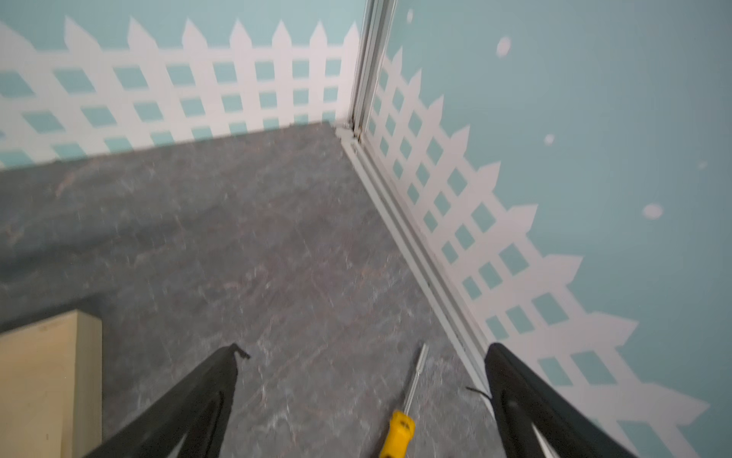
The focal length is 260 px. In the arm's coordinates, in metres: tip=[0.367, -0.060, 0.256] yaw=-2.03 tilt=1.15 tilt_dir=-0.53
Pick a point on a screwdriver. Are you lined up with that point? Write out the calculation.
Screwdriver: at (400, 434)
Spot straight below the gripper: (325, 418)
Gap right in the image ≈ 0.076 m
Gap up in the image ≈ -0.012 m
Image right, in the arm's axes = (cos(yaw), sin(yaw)) = (cos(-2.03), sin(-2.03)) = (-0.443, -0.896)
Image up, in the arm's axes = (-sin(yaw), cos(yaw)) = (0.896, -0.443)
Move = gap right × image right + gap up × image up = 0.076 × (-0.443, -0.896) + (-0.012) × (0.896, -0.443) = (-0.044, -0.063) m
Goal = tip + move = (0.367, -0.060) + (-0.044, -0.063) = (0.323, -0.123) m
Length of the move = √((-0.044)² + (-0.063)²) = 0.077 m
Lined up (within 0.02 m)? 0.077 ≥ 0.02, so no
